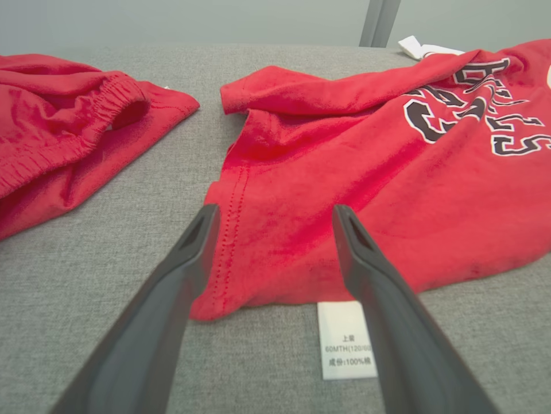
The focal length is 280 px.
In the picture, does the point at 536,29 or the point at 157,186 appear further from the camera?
the point at 536,29

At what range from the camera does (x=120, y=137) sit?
0.183m

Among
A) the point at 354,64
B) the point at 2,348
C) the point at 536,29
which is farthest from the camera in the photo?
the point at 536,29

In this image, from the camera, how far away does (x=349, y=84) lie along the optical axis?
22.2 centimetres

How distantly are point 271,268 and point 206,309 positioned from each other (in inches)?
1.39

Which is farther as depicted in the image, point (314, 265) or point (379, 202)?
point (379, 202)

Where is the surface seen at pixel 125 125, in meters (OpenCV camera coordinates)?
(-0.105, -0.058, 0.189)

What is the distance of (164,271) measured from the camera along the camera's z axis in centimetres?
7.4

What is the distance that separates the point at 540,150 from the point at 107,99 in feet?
1.037

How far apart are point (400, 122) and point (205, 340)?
0.195 meters

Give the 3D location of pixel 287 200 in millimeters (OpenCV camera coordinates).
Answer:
(7, -4, 153)

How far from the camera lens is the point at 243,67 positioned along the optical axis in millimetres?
291

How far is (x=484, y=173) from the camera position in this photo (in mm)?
195

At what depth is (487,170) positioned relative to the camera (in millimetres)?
196

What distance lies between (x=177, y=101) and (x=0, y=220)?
135 mm

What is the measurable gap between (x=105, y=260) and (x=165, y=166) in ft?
0.232

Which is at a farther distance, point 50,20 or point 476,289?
point 50,20

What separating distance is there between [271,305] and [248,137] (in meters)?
0.101

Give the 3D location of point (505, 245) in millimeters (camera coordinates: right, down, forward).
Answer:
(130, 21, 156)

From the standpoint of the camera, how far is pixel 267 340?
0.127 m

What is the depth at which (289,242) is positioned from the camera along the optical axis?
5.76 inches

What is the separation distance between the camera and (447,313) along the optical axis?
0.140m

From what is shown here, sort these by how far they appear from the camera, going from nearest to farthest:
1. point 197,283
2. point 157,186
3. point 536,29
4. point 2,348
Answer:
point 197,283, point 2,348, point 157,186, point 536,29
